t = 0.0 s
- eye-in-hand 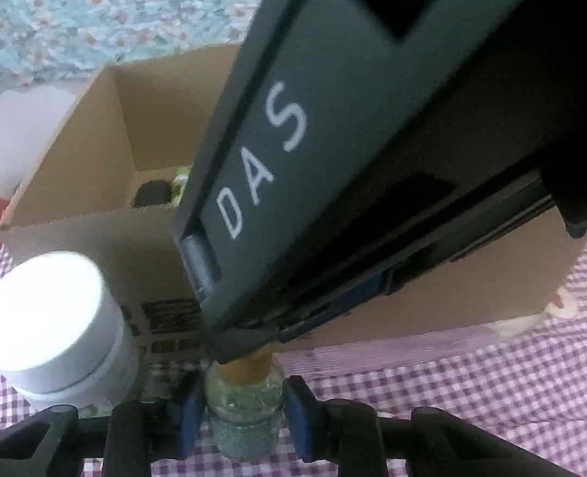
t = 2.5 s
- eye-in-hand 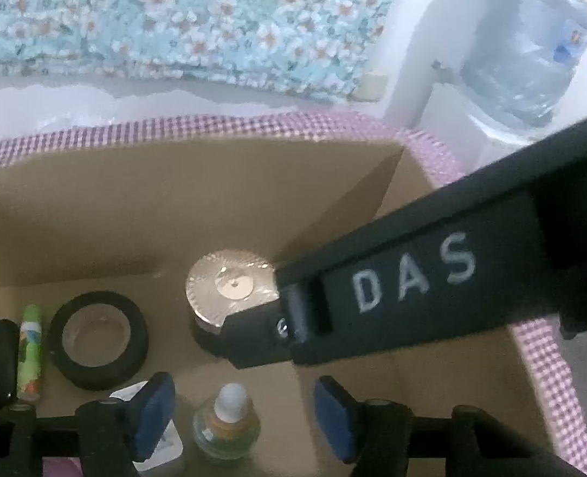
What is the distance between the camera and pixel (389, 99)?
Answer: 1.015 m.
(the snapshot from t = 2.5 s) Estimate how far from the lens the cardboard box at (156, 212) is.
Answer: 0.249 m.
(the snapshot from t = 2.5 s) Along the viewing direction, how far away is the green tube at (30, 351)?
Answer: 0.221 m.
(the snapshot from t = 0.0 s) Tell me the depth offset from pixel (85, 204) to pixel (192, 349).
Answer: -0.037 m.
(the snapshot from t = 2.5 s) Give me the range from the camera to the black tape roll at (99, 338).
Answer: 0.251 m.
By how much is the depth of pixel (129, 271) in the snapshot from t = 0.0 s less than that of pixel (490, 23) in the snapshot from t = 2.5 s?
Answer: 0.610 m.
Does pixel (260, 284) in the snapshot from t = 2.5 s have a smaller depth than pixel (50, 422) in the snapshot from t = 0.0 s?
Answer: No.
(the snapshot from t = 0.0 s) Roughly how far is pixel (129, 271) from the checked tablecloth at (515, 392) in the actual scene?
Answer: 0.247 m.
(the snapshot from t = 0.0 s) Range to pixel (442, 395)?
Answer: 0.231 m.
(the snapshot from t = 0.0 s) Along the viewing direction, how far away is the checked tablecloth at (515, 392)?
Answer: 0.232 m.
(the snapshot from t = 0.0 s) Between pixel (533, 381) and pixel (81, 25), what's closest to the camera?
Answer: Pixel (533, 381).
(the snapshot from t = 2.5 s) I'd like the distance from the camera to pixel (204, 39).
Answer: 0.747 m.
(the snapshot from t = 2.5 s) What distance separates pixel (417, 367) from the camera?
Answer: 0.234 m.
